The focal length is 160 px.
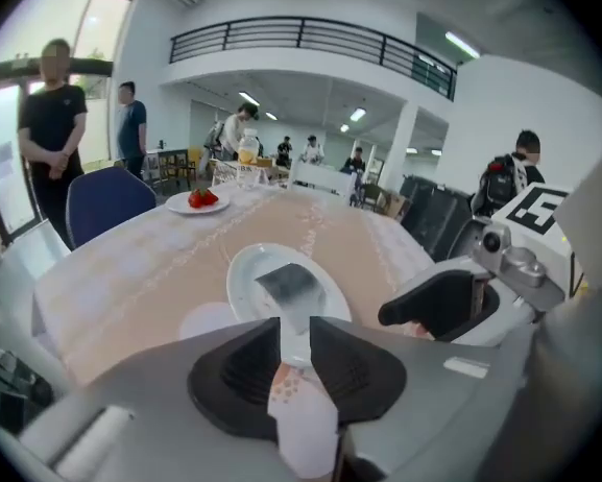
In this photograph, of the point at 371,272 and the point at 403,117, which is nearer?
the point at 371,272

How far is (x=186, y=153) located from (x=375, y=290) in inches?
150.18

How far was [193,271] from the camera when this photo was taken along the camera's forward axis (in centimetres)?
17.3

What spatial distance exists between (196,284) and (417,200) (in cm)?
261.0

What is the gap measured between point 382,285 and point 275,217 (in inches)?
10.32

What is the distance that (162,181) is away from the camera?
237.8 cm

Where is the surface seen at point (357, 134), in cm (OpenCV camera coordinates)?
(173.0, -325.5, 415.3)

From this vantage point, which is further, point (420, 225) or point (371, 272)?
point (420, 225)

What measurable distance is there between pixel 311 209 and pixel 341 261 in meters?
0.243

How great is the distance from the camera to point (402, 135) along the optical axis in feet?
7.501

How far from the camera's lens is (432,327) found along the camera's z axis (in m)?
0.122

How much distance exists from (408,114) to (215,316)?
11.992 feet

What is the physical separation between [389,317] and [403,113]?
3.582m

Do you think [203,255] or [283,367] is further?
[203,255]

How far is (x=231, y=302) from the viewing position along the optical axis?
0.137 meters

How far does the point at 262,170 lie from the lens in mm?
1633

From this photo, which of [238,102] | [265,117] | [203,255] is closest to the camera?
[203,255]

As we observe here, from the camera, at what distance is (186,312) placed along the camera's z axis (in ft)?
0.417

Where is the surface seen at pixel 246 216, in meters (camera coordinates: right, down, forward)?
(-0.120, -0.055, 0.336)

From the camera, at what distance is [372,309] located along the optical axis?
0.188 meters

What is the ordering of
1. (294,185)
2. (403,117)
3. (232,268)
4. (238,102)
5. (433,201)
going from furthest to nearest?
(238,102) → (403,117) → (433,201) → (294,185) → (232,268)

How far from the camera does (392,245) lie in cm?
38.1

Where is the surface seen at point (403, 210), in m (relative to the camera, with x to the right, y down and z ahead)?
(1.533, -0.462, 2.127)
